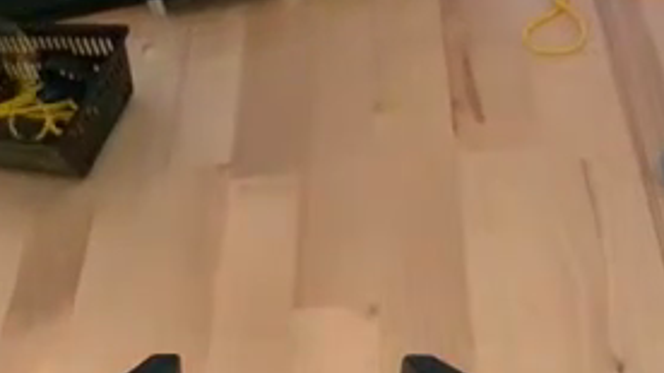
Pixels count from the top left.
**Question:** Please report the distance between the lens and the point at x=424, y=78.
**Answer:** 0.528 meters.

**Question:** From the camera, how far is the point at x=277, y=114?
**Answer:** 0.534 meters.

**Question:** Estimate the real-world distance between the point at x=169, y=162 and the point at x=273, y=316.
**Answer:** 0.150 meters.

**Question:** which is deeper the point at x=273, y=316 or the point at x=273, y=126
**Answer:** The point at x=273, y=126.

